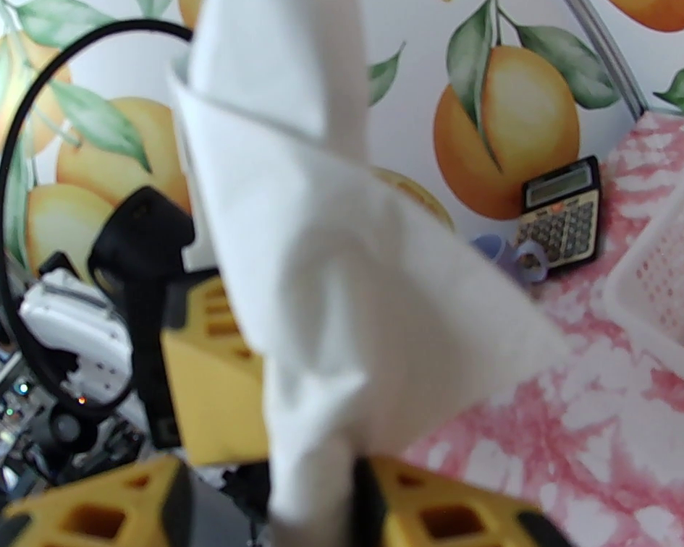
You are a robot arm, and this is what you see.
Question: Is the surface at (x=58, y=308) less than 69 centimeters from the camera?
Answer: Yes

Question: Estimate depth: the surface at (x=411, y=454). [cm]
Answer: 52.7 centimeters

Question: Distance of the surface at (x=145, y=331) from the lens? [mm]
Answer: 157 millimeters

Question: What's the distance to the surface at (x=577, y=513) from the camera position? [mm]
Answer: 321 millimeters

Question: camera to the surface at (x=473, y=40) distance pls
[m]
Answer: 0.654 meters

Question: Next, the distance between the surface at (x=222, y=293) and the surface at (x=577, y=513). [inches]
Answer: 14.1 inches

